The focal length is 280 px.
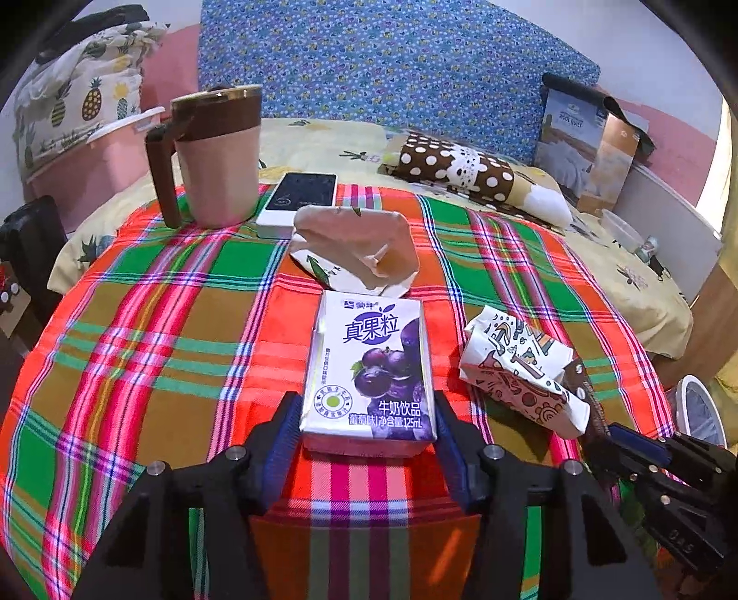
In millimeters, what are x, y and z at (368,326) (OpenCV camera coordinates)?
(1, 1, 124)

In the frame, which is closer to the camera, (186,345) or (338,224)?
(186,345)

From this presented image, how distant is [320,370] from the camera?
0.354 ft

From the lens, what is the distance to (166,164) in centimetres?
14.9

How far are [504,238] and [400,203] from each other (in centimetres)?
12.0

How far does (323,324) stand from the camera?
0.402ft

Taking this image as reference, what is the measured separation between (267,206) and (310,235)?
0.300 feet

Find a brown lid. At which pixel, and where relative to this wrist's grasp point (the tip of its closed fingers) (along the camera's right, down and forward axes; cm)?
(223,112), offset (-11.3, -20.2, 2.7)

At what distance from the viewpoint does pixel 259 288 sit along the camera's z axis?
0.596ft

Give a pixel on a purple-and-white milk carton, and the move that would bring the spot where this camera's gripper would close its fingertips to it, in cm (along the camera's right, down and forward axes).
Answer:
(369, 360), offset (0.1, -2.0, -1.7)

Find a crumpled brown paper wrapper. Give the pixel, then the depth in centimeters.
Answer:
(355, 244), 17.9 centimeters

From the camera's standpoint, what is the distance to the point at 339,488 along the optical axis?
110 millimetres

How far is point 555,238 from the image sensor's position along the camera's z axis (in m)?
0.33

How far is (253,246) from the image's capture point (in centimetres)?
21.1

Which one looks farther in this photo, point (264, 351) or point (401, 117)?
point (401, 117)

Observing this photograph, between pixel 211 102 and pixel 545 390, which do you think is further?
pixel 211 102

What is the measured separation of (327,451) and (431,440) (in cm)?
4.5

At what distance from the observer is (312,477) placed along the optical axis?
0.11m

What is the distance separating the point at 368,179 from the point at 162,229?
1.543ft

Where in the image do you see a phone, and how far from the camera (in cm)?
[300, 198], 26.5 cm

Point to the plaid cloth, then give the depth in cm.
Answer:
(138,346), 13.5 cm

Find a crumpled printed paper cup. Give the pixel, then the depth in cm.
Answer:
(516, 369), 12.3 cm

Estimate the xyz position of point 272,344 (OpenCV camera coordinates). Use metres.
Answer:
(-0.053, 0.011, 0.155)
